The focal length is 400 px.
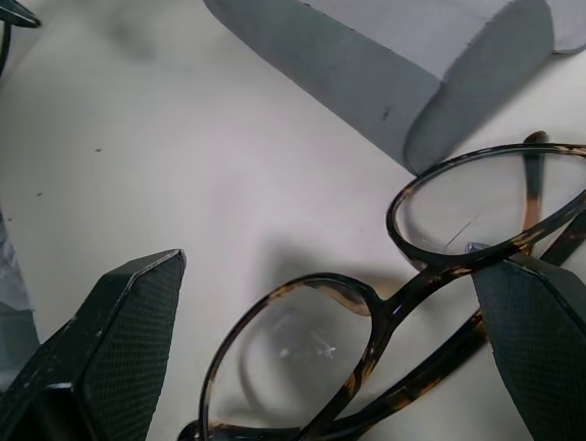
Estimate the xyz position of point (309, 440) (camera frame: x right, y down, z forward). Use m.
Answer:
(0.004, 0.053, 0.096)

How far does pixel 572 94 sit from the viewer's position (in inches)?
4.72

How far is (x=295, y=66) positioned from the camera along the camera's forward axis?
0.15 m

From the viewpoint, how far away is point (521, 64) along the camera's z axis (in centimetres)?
12.2

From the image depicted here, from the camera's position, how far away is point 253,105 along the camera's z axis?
173 mm

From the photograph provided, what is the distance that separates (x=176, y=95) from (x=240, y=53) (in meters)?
0.04

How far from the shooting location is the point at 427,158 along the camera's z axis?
0.408 ft

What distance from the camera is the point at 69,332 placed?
0.203 feet

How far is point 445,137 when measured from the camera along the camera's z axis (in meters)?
0.12

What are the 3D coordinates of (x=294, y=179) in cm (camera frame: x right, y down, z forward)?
(0.0, -1.5, 14.6)

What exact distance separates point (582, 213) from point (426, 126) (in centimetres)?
4.6

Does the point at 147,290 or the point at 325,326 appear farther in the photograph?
the point at 325,326

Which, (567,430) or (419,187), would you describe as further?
(419,187)

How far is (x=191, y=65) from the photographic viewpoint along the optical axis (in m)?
0.21

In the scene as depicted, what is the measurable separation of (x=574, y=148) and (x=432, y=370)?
0.07m

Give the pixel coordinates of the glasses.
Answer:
[406,290]

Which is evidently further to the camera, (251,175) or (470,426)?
(251,175)

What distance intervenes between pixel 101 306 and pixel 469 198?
0.327 feet
